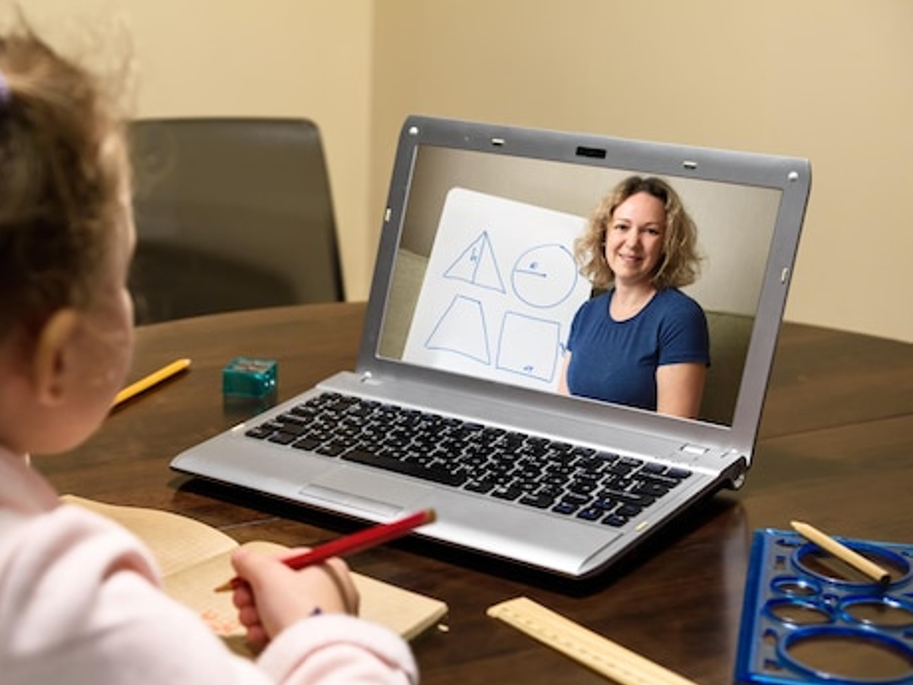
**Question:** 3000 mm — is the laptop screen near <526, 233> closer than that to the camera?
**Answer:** yep

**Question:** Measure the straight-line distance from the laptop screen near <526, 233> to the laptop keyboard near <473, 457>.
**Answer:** 16.6 cm

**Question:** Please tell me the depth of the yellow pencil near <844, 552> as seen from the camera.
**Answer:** 127.6 cm

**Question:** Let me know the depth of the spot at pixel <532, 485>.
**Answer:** 134.0 cm

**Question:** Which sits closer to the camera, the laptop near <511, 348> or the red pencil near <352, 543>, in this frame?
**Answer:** the red pencil

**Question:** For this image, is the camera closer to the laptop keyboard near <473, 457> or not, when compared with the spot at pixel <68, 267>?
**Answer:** nope

